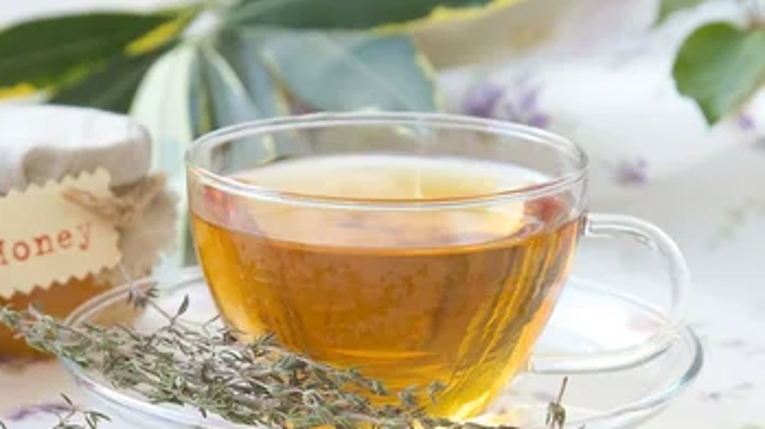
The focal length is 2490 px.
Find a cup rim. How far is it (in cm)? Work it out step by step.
Pixel: (386, 121)
Opposite edges: (185, 156), (588, 165)
Size in pixels = √((588 − 185)² + (165 − 156)²) = 403 px
Physical size ≈ 9.8 cm
Distance from the camera = focal length × physical size / size in pixels = 2490 × 9.8 / 403 = 60.6 cm
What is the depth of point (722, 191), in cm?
77.9
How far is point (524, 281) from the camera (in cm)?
56.9
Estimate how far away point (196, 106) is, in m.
0.798
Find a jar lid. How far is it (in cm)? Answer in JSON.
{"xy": [36, 147], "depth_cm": 64.7}
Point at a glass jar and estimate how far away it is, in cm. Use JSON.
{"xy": [38, 163], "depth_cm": 64.8}
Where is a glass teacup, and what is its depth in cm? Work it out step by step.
Pixel: (406, 246)
Opposite edges: (191, 206), (682, 294)
Size in pixels = √((682 − 191)² + (294 − 206)²) = 499 px
Physical size ≈ 11.4 cm
Distance from the camera = focal length × physical size / size in pixels = 2490 × 11.4 / 499 = 56.9 cm
